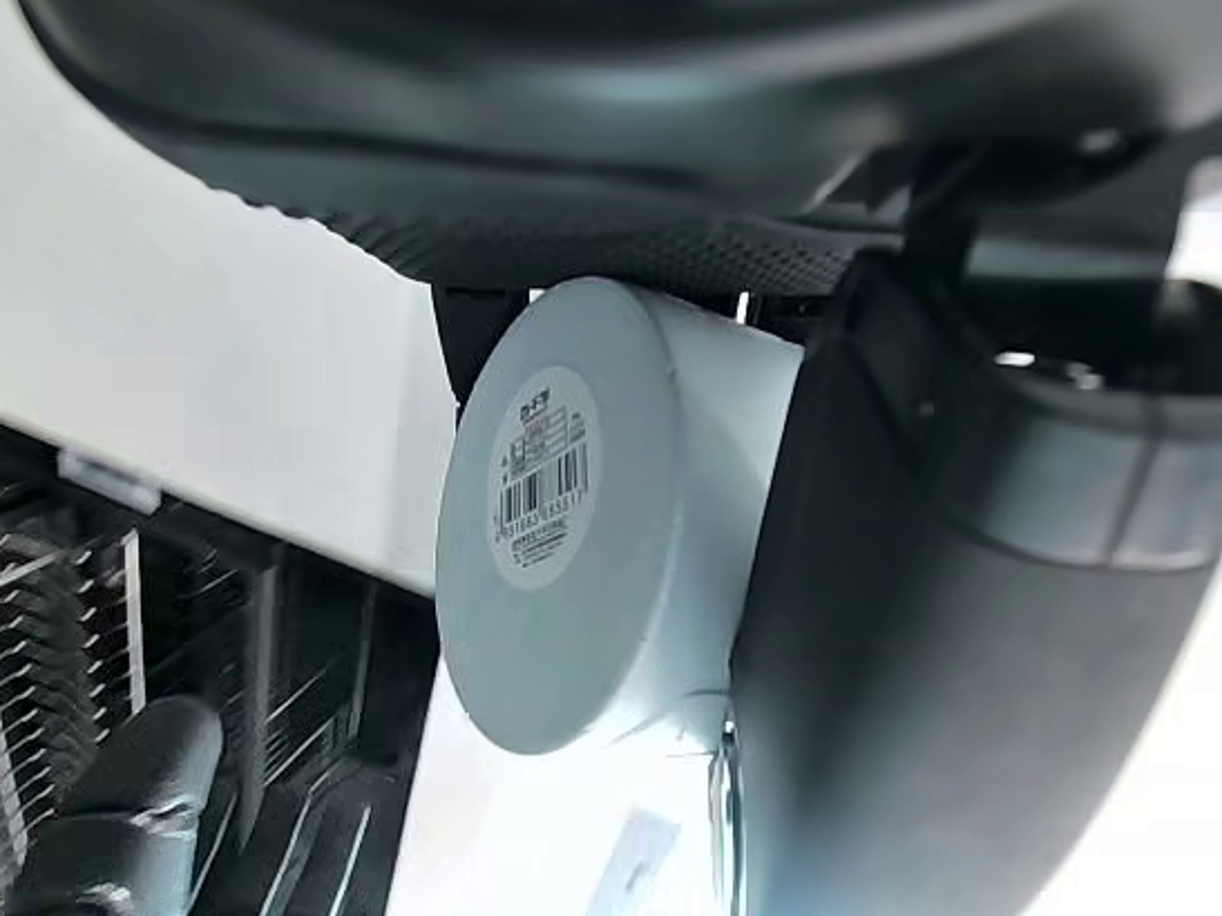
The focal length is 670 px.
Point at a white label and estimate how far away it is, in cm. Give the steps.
Position in the image: (546, 472)
Opposite edges: (530, 589), (558, 368)
Size in the image = sqrt((558 - 530)^2 + (589 - 368)^2) = 223 px
True size: about 3.1 cm
Depth = focal length * true size / size in the image = 670 * 3.1 / 223 = 9.3 cm
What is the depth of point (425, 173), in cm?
5.0
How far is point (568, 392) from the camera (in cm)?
9.1
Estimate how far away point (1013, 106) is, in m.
0.043
